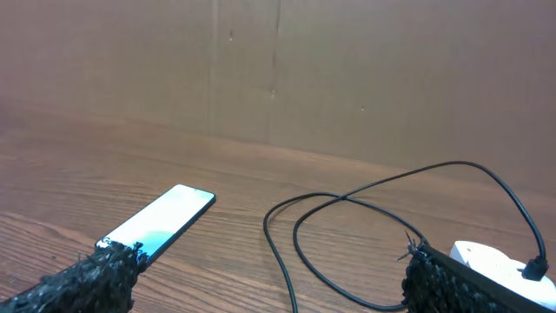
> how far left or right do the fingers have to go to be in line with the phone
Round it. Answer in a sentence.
Seen from the wrist camera, the phone is offset from the fingertips by 16 centimeters to the left.
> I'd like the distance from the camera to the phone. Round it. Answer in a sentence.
From the look of it, the phone is 36 centimeters from the camera.
